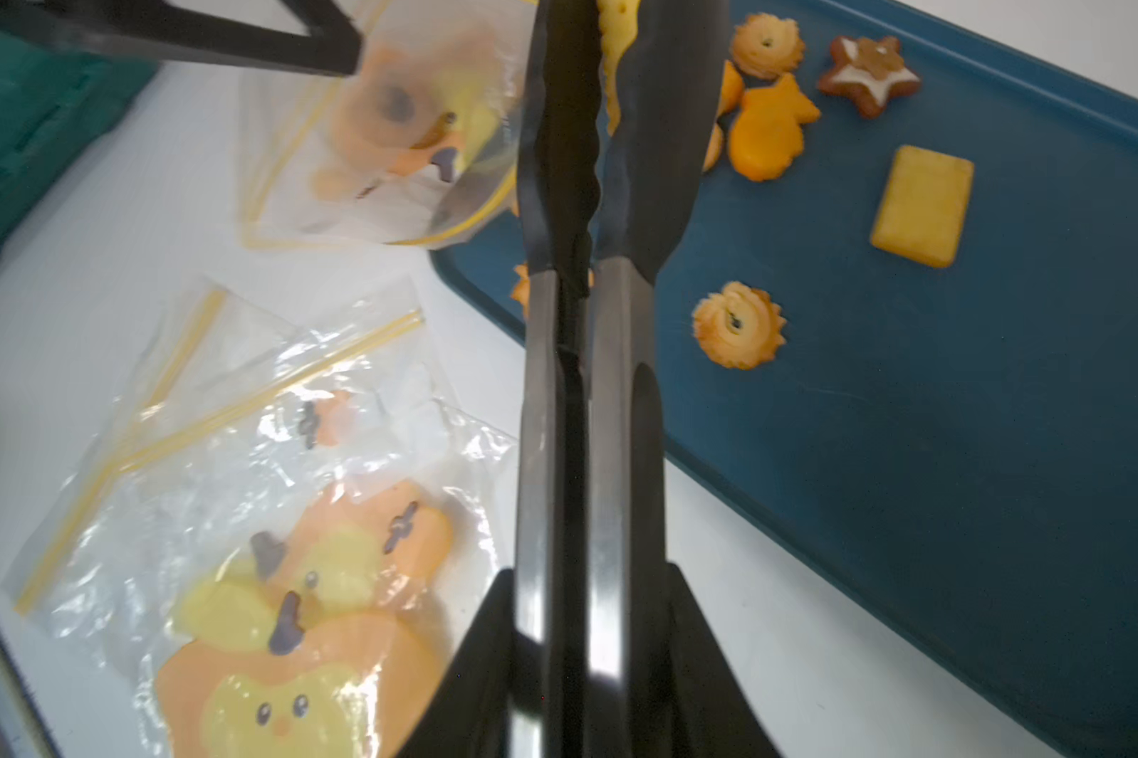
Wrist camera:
<question>Jaw opening for the pale swirled cookie near 736,317?</question>
<answer>4.2 centimetres</answer>
<question>Estimate the distance that separates the tray near 988,435 and the pale swirled cookie near 736,317.</question>
<answer>The distance is about 11.9 centimetres.</answer>
